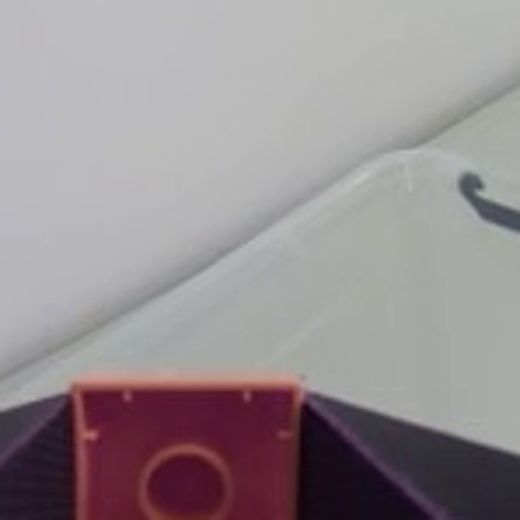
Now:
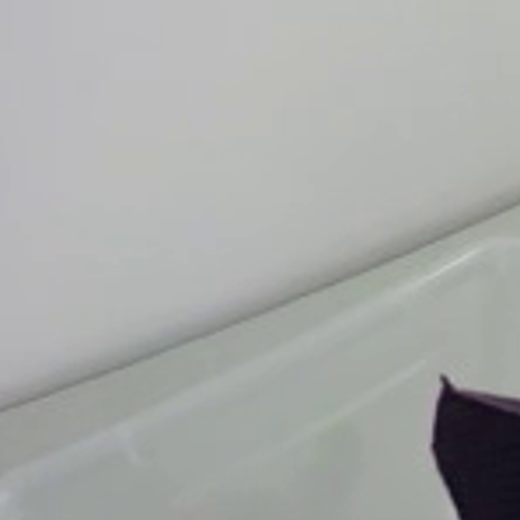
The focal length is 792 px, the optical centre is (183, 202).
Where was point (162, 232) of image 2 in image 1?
[61, 202]
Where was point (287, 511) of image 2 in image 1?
hidden
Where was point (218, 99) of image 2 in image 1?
[98, 48]
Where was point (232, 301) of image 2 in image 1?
[155, 267]
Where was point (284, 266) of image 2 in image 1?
[207, 221]
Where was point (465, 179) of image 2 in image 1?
[398, 99]
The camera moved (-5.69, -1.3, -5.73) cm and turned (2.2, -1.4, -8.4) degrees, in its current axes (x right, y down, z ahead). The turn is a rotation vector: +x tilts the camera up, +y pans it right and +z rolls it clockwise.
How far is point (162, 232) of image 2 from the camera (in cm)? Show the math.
In image 1: (61, 202)
Lens distortion: small
Corrected for the turn = (61, 202) rotated by (-2.2, 1.4, 8.4) degrees = (80, 216)
Disparity in x = 80 - 162 = -82 px
Pixels from centre = 80 - 183 = -103 px
Depth = (focal length × move right - pixels from centre × move ahead) / disparity = (792 × (-5.69) - (-103) × (-5.73)) / (-82) = (-4506.48 - 590.19) / (-82) = -5096.67 / (-82) = 62.2 cm
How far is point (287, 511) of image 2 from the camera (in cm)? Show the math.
In image 1: hidden, so can't triangulate
Depth by eye ≈ 34.2 cm
